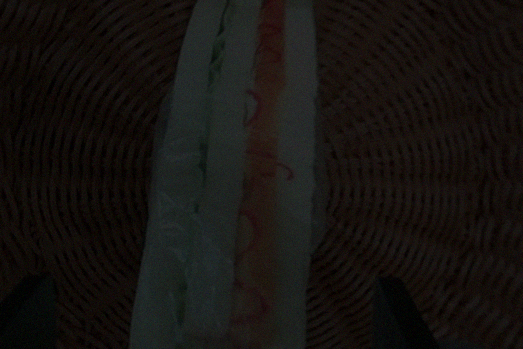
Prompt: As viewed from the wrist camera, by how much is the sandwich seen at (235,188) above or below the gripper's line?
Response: 27 mm up

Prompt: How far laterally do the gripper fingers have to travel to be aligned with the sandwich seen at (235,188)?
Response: 5 mm right

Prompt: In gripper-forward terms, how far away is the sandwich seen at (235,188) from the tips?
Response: 9 mm

